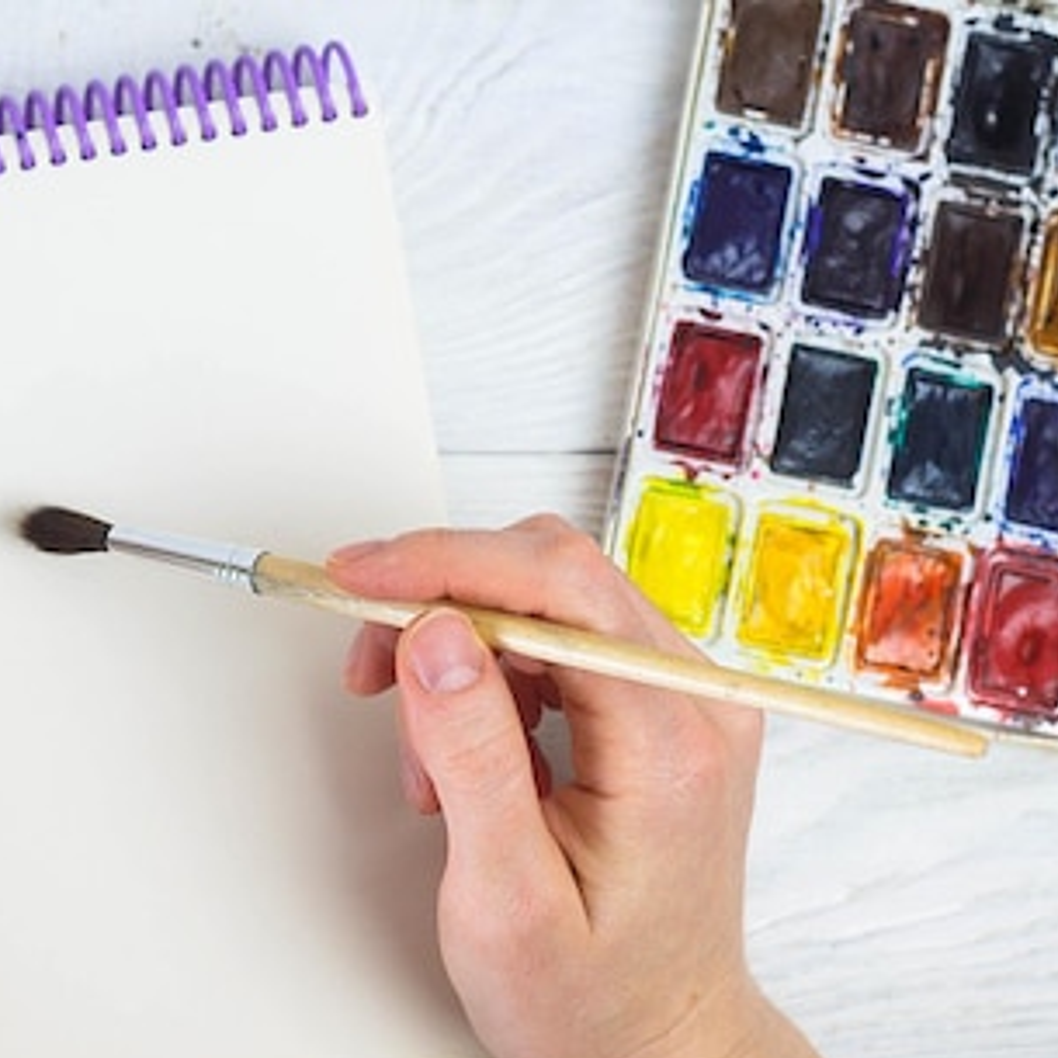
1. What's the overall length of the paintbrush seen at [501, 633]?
Roughly 18.8 cm.
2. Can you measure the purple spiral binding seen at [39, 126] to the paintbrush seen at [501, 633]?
Roughly 15.9 cm.
